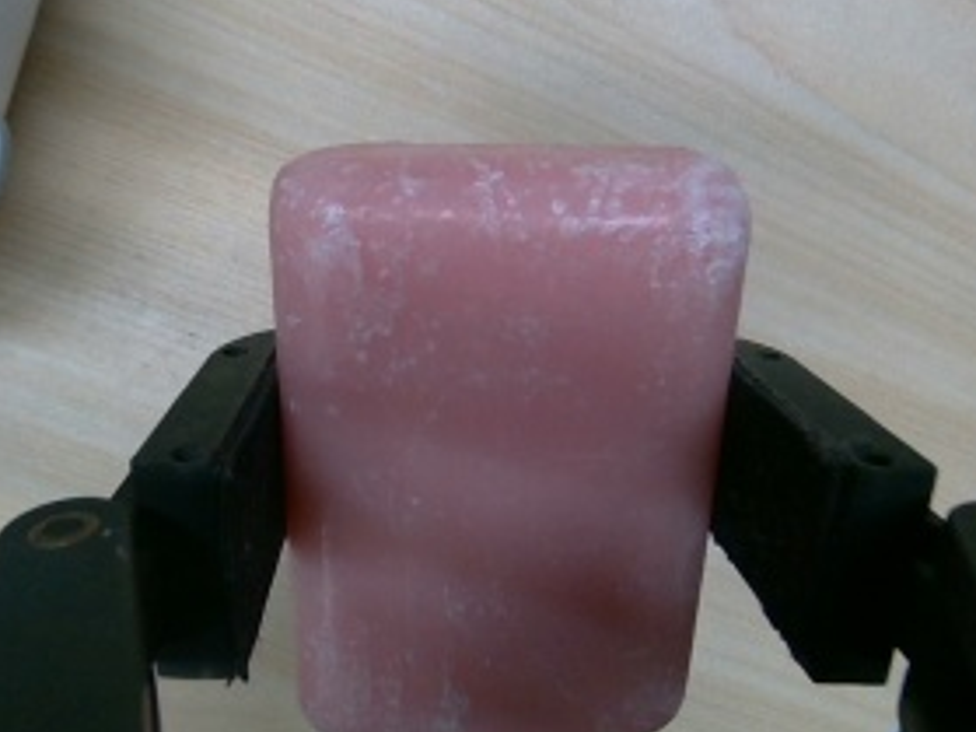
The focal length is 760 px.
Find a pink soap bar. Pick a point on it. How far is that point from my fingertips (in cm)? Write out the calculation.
Where the fingertips would meet: at (485, 383), depth ≈ 11.2 cm
Pink soap bar: at (505, 278), depth ≈ 7.8 cm
Ahead = object depth − fingertip depth = 7.8 − 11.2 = -3.4 cm
Right of the fingertips ≈ -0.1 cm
Down from the fingertips ≈ -1.3 cm
Straight-line distance = √(ahead² + right² + down²) = √((-3.4)² + (-0.1)² + (-1.3)²) = 3.6 cm
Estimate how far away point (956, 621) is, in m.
0.061
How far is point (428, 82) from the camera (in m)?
0.156
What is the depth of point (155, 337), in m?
0.169
